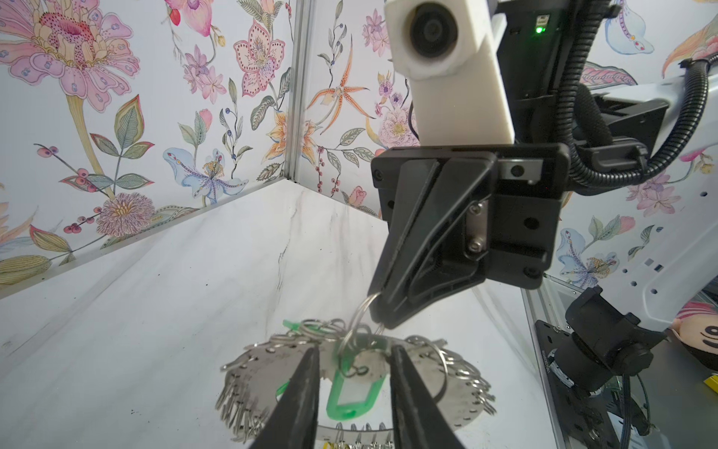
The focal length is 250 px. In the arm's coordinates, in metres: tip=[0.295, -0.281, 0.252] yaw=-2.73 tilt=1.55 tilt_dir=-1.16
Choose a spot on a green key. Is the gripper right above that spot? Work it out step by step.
Green key: at (352, 397)
Spot straight below the gripper: (347, 383)
Offset right in the image ≈ 0.005 m
Offset up in the image ≈ 0.001 m
Image right, in the arm's axes = (cos(yaw), sin(yaw)) = (cos(-2.73), sin(-2.73)) = (-0.916, -0.400)
Image up, in the arm's axes = (-sin(yaw), cos(yaw)) = (0.400, -0.916)
Move = offset right × image right + offset up × image up = 0.005 × (-0.916, -0.400) + 0.001 × (0.400, -0.916) = (-0.004, -0.003) m
Target = tip + move = (0.295, -0.281) + (-0.004, -0.003) = (0.291, -0.284) m
Length of the move = √((-0.004)² + (-0.003)²) = 0.005 m
Lined up (within 0.02 m)? 0.005 < 0.02, so yes
